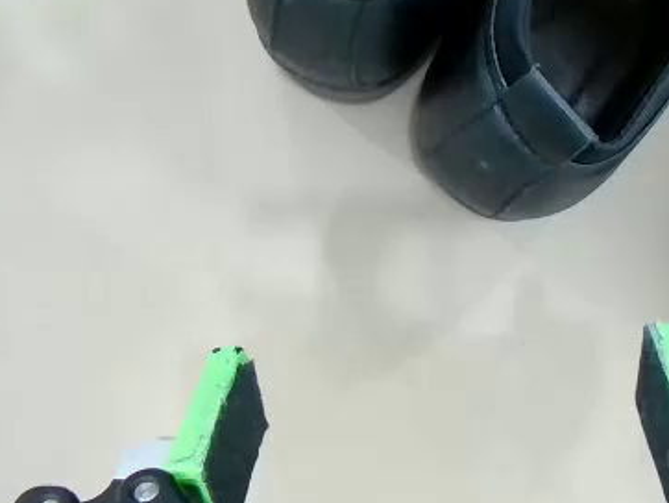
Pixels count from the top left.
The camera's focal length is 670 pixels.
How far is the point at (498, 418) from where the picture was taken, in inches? 9.7 in.
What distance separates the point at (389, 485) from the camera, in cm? 24.8 cm.
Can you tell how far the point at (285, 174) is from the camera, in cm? 25.0 cm.
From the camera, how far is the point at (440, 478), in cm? 24.8 cm.
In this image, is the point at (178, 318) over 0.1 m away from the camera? Yep.
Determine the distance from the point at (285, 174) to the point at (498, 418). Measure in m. 0.123 m.
